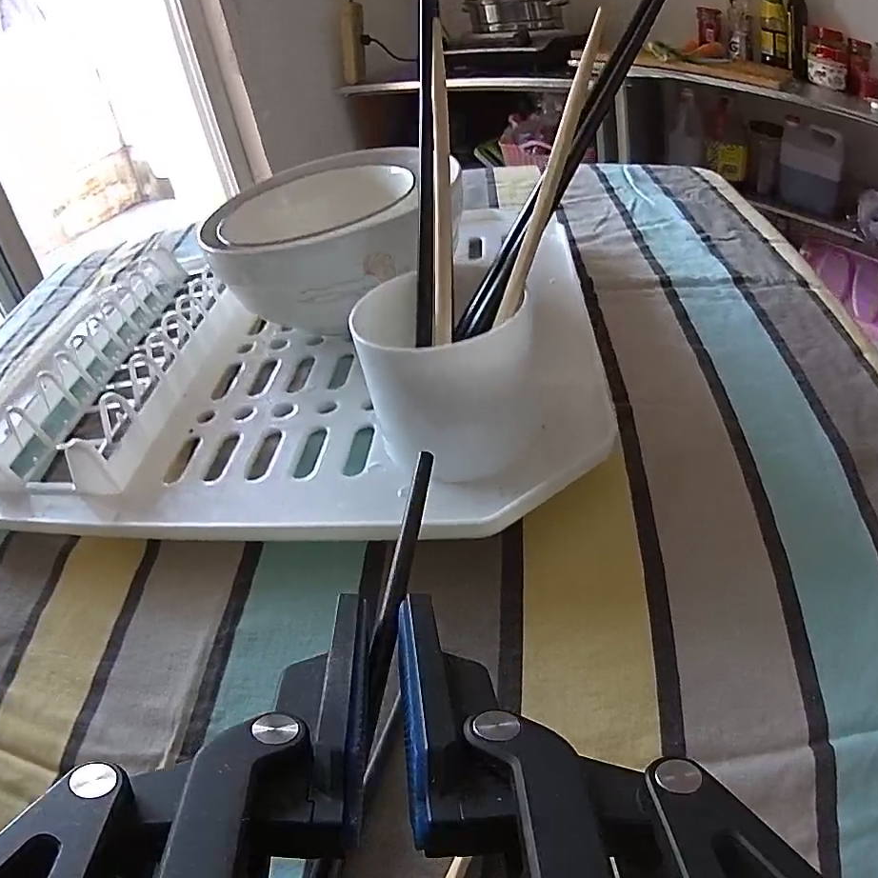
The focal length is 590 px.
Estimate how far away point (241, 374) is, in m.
0.327
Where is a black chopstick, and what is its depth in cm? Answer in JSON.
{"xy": [595, 112], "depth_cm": 17.8}
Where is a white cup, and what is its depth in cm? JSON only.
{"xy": [457, 400], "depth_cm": 20.0}
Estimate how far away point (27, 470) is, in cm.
29.4
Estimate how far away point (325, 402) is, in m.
0.290
